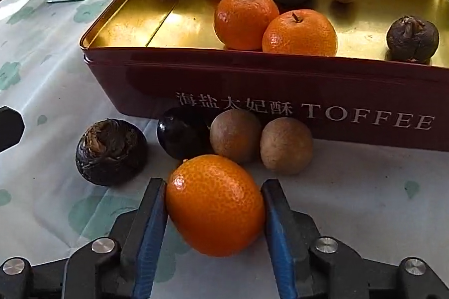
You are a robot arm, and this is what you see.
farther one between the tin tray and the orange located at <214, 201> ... tin tray
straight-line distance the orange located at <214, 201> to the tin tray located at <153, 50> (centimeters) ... 7.0
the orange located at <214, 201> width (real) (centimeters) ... 3.3
